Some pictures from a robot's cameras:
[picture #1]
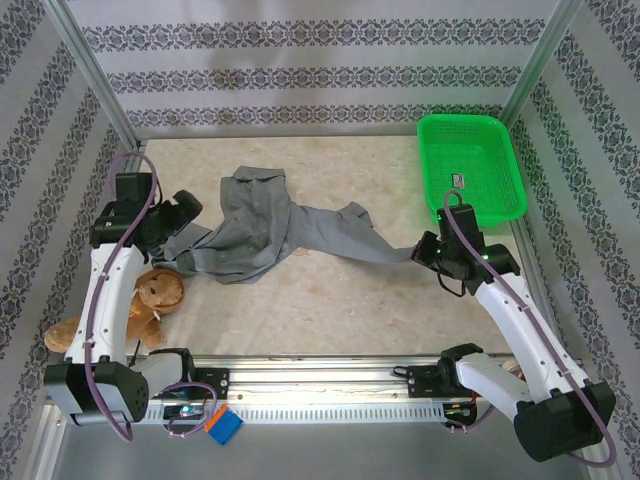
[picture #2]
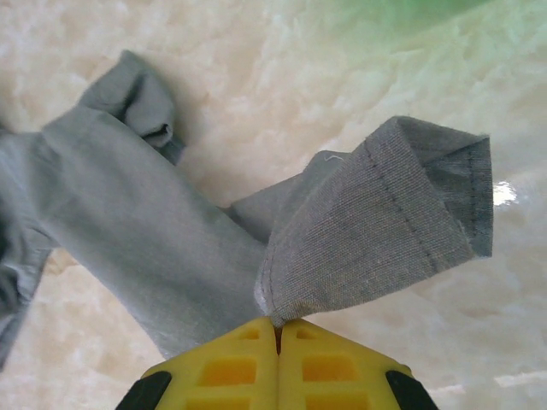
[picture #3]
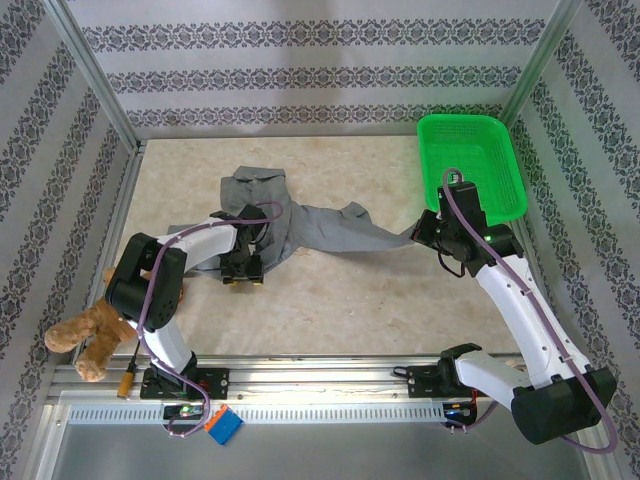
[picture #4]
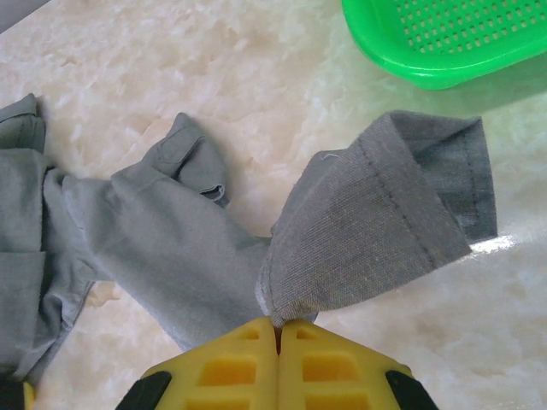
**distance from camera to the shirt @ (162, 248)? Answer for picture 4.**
280 millimeters

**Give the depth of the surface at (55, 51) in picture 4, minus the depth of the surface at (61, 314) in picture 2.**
119 millimeters

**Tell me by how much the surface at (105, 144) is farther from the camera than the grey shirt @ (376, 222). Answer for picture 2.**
168 millimeters

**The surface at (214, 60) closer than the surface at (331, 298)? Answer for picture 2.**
no

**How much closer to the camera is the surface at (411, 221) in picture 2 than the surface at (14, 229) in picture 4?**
290 millimeters

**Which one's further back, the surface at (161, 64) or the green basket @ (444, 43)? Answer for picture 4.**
the surface at (161, 64)

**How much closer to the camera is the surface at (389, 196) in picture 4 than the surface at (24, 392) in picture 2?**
270 millimeters

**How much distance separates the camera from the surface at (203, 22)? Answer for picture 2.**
291 millimeters

